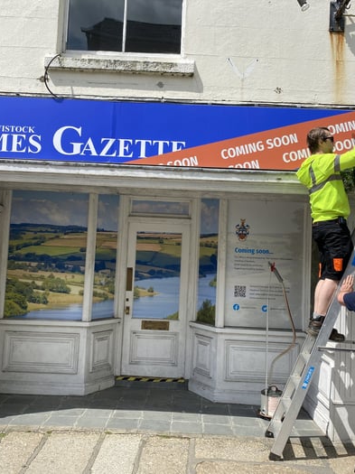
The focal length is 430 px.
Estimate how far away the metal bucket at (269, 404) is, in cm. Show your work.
Edge pixels: (275, 385), (262, 418)
Actual span ≈ 41.3 cm
Span in pixels = √((275 − 262)² + (418 − 385)²) = 35 px
Distance = focal length × actual span ÷ span in pixels = 430 × 41.3 ÷ 35 = 507.4 cm
